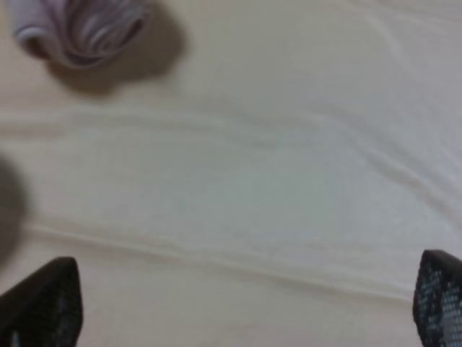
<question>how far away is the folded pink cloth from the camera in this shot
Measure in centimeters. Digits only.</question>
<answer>30.8</answer>
